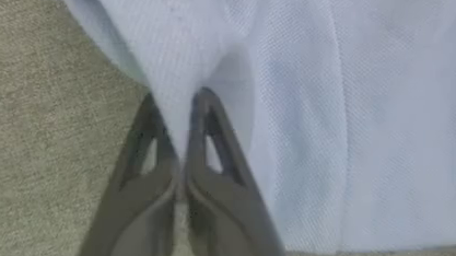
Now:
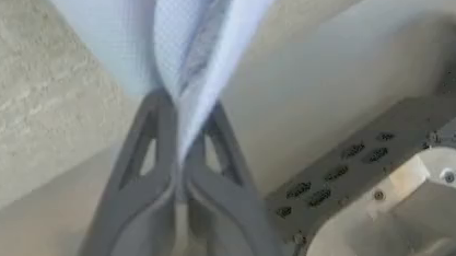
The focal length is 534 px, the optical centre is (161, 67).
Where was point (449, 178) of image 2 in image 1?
out of view
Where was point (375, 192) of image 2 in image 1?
out of view
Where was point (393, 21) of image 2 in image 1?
out of view
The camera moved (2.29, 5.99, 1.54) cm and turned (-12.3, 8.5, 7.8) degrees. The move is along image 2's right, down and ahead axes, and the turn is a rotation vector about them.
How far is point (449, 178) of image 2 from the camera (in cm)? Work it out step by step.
In image 1: out of view, so can't triangulate
Depth ≈ 42.2 cm
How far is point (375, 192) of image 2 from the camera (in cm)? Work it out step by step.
In image 1: out of view, so can't triangulate
Depth ≈ 40.9 cm
